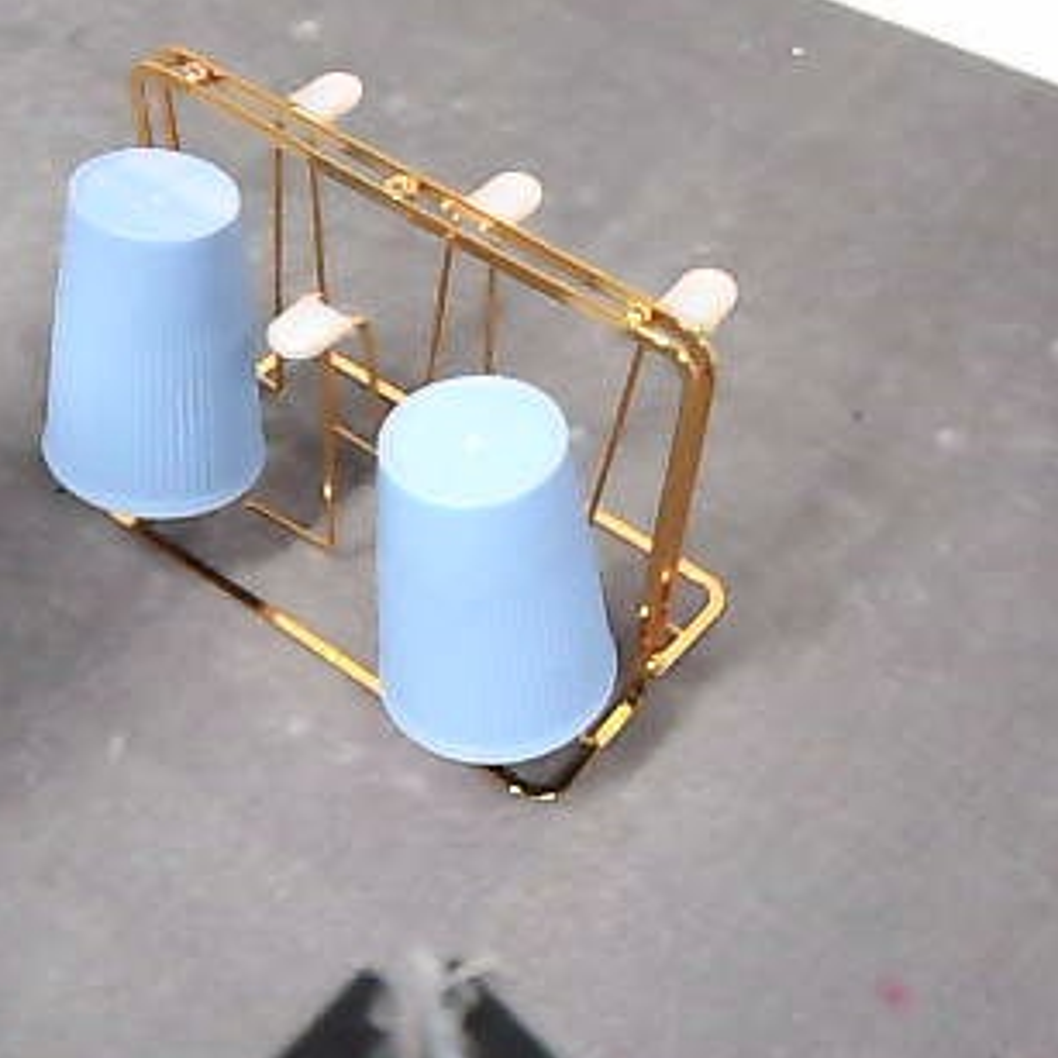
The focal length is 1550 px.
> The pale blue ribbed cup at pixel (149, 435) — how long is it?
Somewhere around 11.7 cm.
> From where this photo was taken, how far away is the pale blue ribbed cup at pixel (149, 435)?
Close to 51.1 cm.
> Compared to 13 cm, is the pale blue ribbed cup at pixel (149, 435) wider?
no
